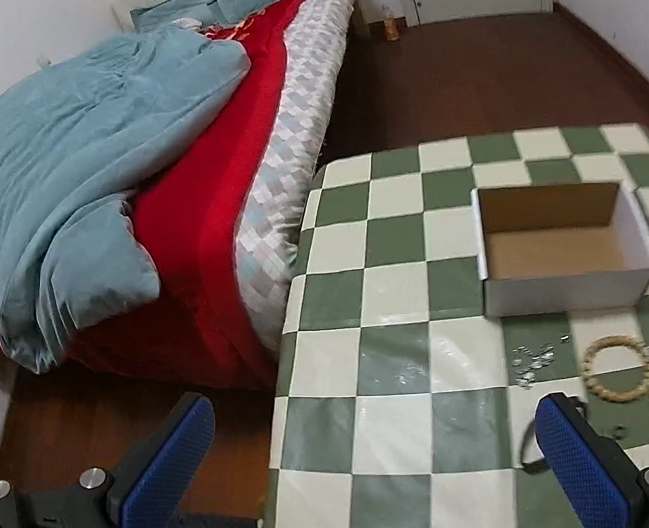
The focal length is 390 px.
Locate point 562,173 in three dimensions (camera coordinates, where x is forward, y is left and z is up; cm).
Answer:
(45.2, -32.3, 12.9)

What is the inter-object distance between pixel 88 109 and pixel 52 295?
543mm

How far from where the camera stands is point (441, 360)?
1.213ft

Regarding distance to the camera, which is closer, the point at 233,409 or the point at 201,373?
the point at 201,373

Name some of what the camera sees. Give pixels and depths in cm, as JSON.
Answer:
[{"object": "blue blanket", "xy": [86, 194], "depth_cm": 57.6}, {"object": "box", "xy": [564, 248], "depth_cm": 38.6}]

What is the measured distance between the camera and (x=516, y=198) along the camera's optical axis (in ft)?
1.272

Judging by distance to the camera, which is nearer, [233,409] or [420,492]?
[420,492]

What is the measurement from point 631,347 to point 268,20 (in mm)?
1538

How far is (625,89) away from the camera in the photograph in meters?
1.149

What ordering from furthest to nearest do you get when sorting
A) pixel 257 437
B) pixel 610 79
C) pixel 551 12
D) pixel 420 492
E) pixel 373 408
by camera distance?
1. pixel 551 12
2. pixel 610 79
3. pixel 257 437
4. pixel 373 408
5. pixel 420 492

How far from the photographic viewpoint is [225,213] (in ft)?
1.852

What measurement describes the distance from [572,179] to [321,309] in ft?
1.240

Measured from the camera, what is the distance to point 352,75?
181.8 centimetres

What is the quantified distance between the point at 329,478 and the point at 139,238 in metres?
0.475

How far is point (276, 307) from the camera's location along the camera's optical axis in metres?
0.553

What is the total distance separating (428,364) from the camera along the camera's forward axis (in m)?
0.372

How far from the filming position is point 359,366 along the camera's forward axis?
399 millimetres

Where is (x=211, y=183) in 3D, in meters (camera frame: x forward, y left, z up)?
(0.626, 0.191, 0.135)
